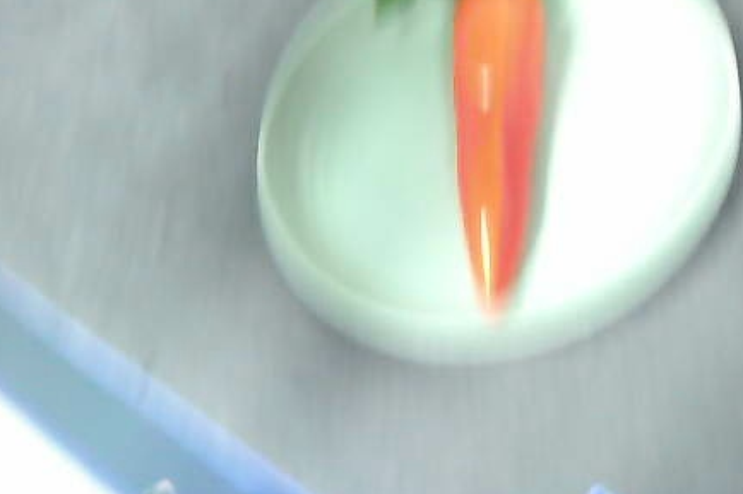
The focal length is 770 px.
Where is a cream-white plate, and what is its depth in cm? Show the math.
Position in the image: (362, 223)
Opposite edges: (257, 169), (736, 148)
Apparent size = √((736 - 257)² + (169 - 148)²) = 479 px
Real size ≈ 20.0 cm
Distance from the camera = focal length × real size / apparent size = 770 × 20.0 / 479 = 32.2 cm
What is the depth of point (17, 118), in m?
0.430
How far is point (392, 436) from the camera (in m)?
0.321
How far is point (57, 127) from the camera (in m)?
0.420
